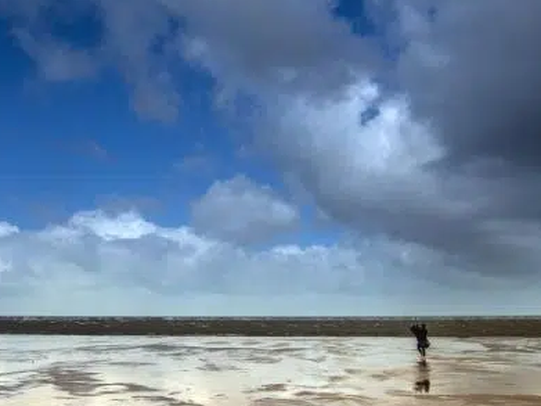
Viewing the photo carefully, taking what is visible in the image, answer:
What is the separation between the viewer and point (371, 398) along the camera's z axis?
941 inches

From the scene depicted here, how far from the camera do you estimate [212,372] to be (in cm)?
3368

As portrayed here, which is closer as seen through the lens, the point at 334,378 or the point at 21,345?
the point at 334,378

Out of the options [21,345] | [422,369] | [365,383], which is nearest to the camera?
[365,383]

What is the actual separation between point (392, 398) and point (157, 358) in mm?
22687

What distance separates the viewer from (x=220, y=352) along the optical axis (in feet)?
160

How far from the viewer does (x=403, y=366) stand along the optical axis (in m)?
37.5

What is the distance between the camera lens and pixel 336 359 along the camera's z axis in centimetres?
4311

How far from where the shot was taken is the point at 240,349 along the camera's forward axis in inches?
2066

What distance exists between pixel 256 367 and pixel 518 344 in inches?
1317

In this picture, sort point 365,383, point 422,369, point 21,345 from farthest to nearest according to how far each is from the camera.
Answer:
1. point 21,345
2. point 422,369
3. point 365,383

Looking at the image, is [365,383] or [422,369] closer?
[365,383]

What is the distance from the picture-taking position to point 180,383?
28588 millimetres

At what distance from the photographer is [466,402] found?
2296 centimetres

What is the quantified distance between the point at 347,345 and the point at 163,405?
3875 centimetres

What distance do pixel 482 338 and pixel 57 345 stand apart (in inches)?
1622

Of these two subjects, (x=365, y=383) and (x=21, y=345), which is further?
(x=21, y=345)

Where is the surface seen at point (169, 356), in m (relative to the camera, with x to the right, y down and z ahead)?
(-6.55, 9.97, 44.63)

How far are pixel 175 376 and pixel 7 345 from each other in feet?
106

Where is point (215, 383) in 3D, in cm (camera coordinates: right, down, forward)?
(-231, 746, 2862)

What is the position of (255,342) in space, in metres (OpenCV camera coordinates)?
(-1.45, 12.83, 63.42)

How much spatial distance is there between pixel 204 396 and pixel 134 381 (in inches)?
236

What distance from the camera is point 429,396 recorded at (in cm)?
2433
